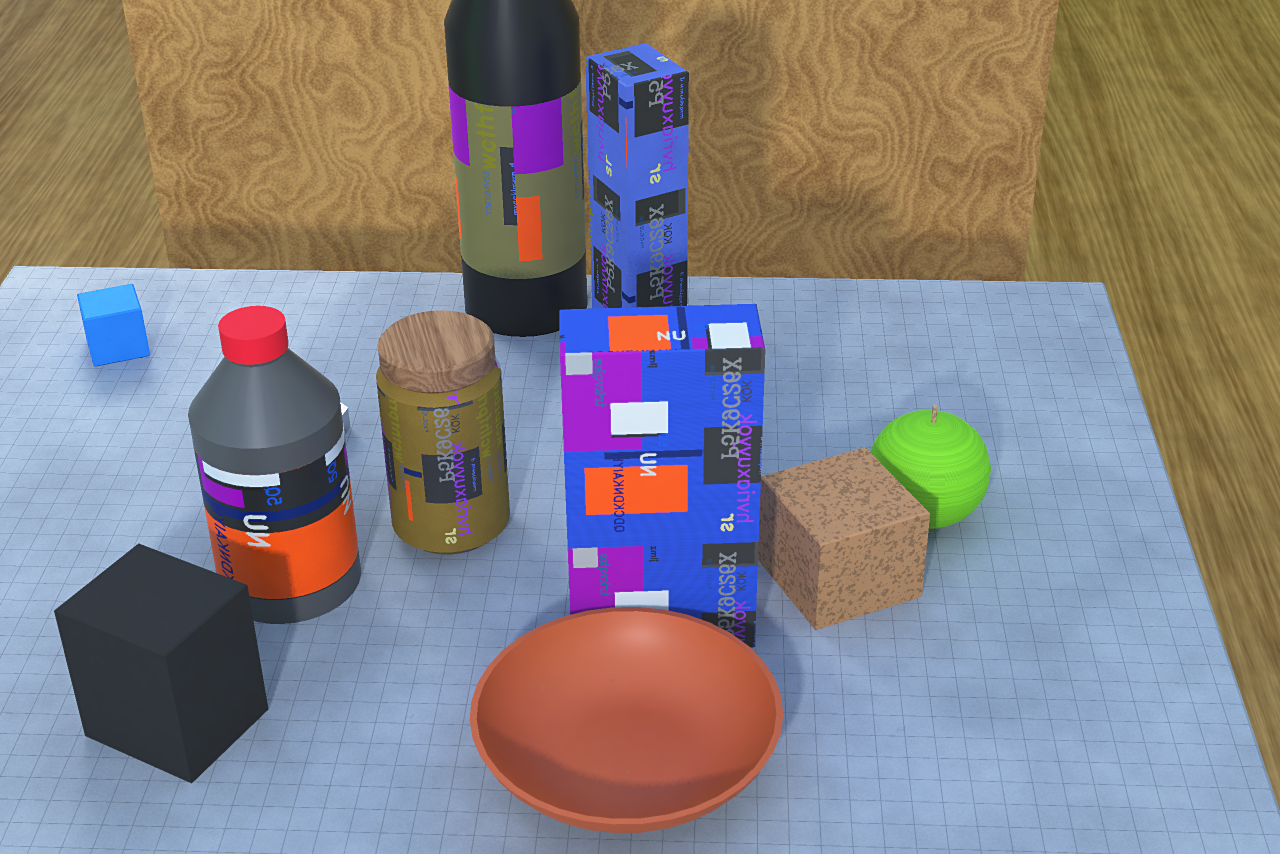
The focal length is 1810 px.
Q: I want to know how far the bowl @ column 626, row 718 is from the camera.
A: 31.9 inches
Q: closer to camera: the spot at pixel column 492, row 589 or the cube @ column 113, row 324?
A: the spot at pixel column 492, row 589
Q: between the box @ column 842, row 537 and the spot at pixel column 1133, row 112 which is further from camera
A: the spot at pixel column 1133, row 112
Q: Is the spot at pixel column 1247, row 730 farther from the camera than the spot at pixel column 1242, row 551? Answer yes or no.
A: no
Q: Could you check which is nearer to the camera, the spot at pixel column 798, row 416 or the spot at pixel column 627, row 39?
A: the spot at pixel column 798, row 416
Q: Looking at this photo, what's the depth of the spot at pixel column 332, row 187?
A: 58.5 inches
